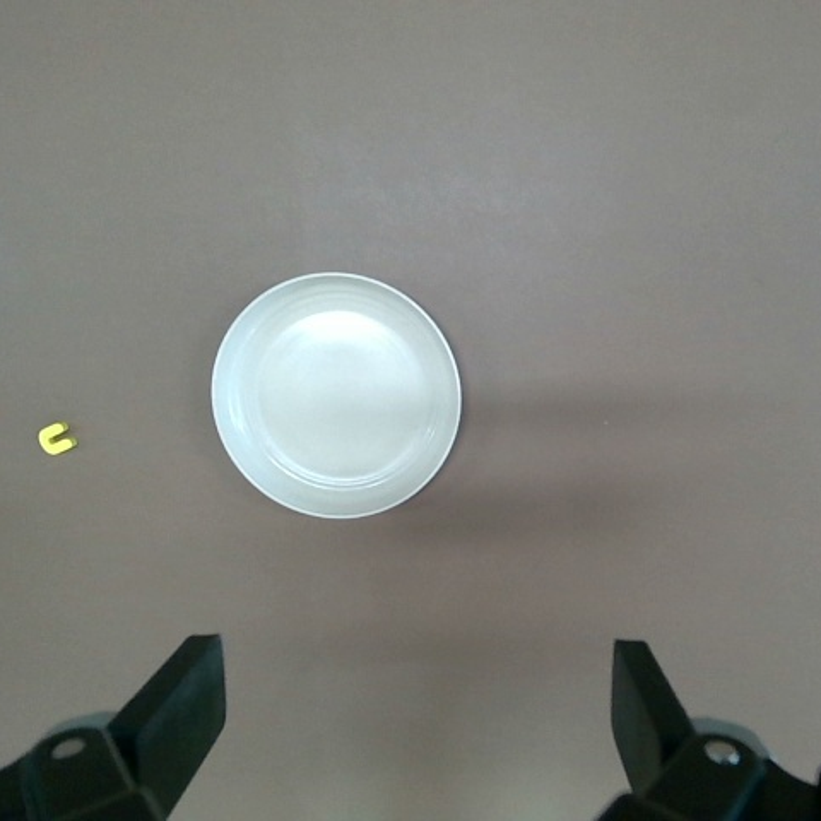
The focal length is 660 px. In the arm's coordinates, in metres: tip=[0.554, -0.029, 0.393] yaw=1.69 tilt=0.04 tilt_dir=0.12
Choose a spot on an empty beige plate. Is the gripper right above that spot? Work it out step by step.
Empty beige plate: pixel (336, 394)
Where the gripper would land: (449, 416)
Error right in the picture: about -0.094 m
Error up in the picture: about 0.017 m
Picture right, in the arm's axes = (cos(yaw), sin(yaw)) = (cos(1.69), sin(1.69)) = (-0.119, 0.993)
Picture up, in the arm's axes = (-sin(yaw), cos(yaw)) = (-0.993, -0.119)
Move = error right * picture right + error up * picture up = -0.094 * (-0.119, 0.993) + 0.017 * (-0.993, -0.119) = (-0.006, -0.095) m
Goal = tip + move = (0.554, -0.029) + (-0.006, -0.095) = (0.548, -0.124) m
Length of the move = sqrt((-0.006)^2 + (-0.095)^2) = 0.095 m
Lined up (within 0.02 m)? 0.095 >= 0.02, so no
